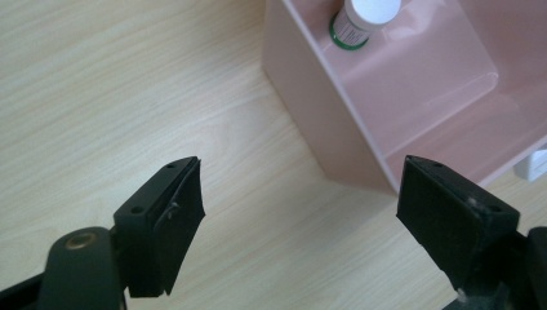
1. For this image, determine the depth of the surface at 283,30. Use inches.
6.0 inches
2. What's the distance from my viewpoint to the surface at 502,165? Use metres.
0.137 metres
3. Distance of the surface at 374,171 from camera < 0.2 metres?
yes
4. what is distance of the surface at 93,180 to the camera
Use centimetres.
23.3 centimetres
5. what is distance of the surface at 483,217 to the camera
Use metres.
0.065 metres
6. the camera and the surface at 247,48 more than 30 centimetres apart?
no
